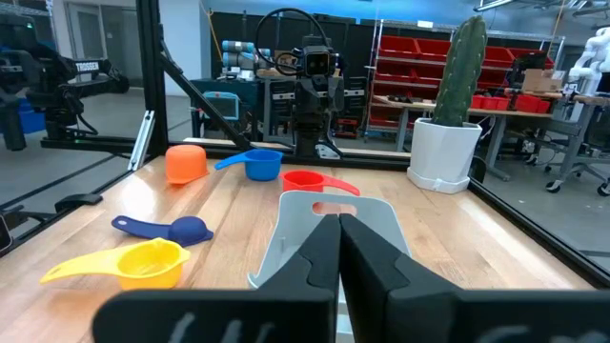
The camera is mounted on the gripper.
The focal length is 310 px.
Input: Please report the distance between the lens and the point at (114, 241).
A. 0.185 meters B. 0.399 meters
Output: B.
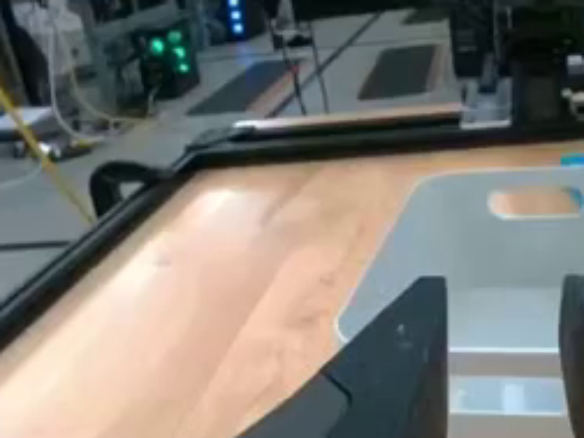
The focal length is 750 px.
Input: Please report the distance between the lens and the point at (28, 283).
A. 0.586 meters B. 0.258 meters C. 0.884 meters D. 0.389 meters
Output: A.
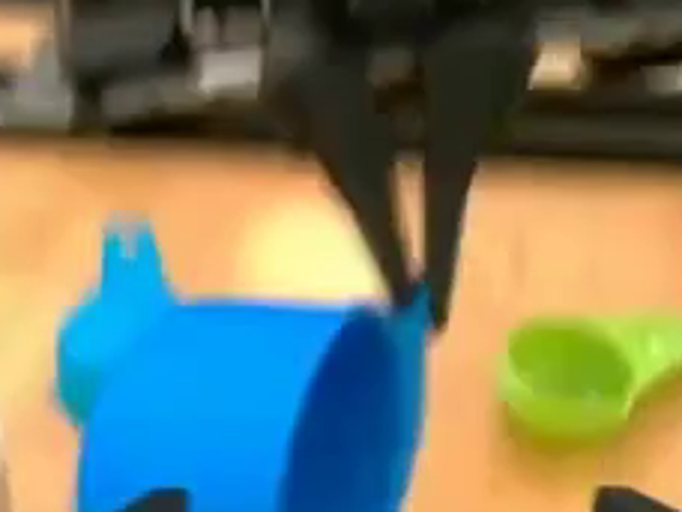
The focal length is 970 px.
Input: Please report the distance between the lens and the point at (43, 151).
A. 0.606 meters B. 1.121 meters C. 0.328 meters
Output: A.
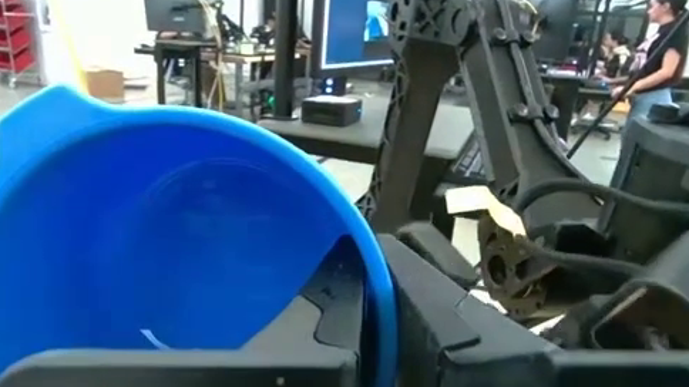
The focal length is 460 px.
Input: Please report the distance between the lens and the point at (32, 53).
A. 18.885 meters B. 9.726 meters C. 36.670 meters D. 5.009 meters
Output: D.
